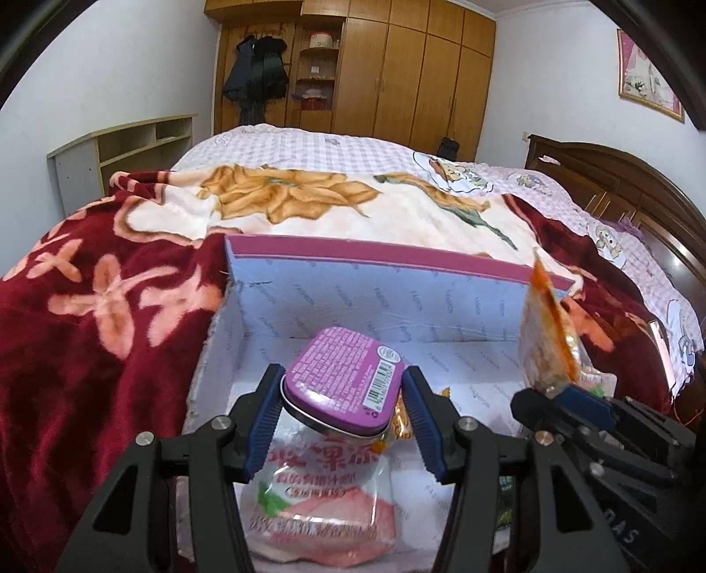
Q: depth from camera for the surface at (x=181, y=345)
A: 167 mm
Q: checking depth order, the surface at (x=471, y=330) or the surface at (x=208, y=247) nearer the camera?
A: the surface at (x=471, y=330)
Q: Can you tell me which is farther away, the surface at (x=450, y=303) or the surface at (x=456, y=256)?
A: the surface at (x=450, y=303)
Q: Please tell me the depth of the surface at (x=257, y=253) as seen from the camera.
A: 154 mm
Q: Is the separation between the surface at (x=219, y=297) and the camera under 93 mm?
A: nope
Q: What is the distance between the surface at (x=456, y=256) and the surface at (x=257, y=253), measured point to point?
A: 125 mm
